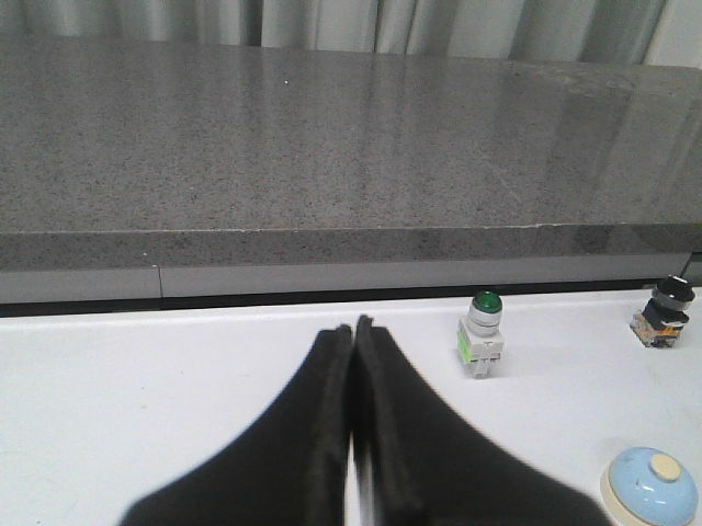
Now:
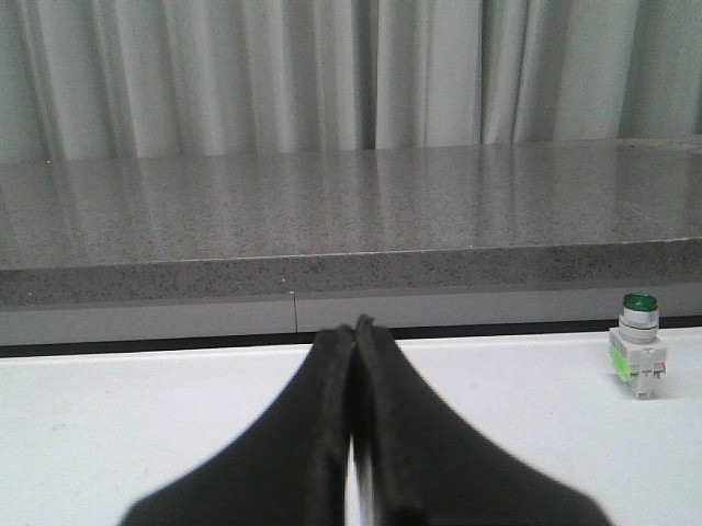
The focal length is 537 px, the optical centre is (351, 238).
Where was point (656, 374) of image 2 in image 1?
[492, 360]
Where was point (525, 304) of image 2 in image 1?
[392, 274]
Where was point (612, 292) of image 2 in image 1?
[468, 263]
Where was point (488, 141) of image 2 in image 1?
[382, 50]
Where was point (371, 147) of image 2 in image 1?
[256, 43]
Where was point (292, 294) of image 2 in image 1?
[154, 267]
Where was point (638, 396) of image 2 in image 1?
[475, 375]
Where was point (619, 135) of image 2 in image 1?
[510, 52]
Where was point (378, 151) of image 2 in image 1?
[264, 51]
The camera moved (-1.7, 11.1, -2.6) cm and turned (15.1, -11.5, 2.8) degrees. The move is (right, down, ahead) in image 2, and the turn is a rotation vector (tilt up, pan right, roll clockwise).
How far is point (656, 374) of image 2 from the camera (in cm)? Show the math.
Match in image 1: (492, 360)
Lens distortion: small
Without the rotation = (492, 360) rotated by (-15.1, 11.5, -2.8) degrees = (650, 529)
Disparity in y = 529 - 374 = 155 px
Pixels from centre = 529 - 238 = 291 px
Depth = (focal length * move down - pixels from centre * move ahead) / disparity = (537 * 11.1 - 291 * (-2.6)) / 155 = (5960.7 - (-756.6)) / 155 = 6717.3 / 155 = 43.3 cm
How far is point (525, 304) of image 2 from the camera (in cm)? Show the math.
Match in image 1: (392, 274)
Lens distortion: small
Without the rotation = (392, 274) rotated by (-15.1, 11.5, -2.8) degrees = (515, 422)
Disparity in y = 422 - 304 = 118 px
Pixels from centre = 422 - 238 = 184 px
Depth = (focal length * move down - pixels from centre * move ahead) / disparity = (537 * 11.1 - 184 * (-2.6)) / 118 = (5960.7 - (-478.4)) / 118 = 6439.1 / 118 = 54.6 cm
